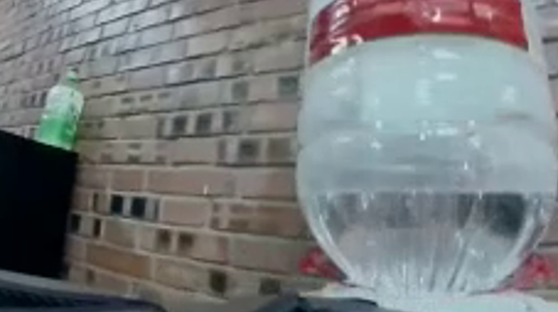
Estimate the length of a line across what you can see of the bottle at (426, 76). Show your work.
Actual size ≈ 20.2 cm
Endpoints: (306, 76), (546, 76)
Size in pixels = 546 - 306 = 240 px
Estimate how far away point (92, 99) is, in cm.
94.0
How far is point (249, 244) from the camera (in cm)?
61.9
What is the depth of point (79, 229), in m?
0.817
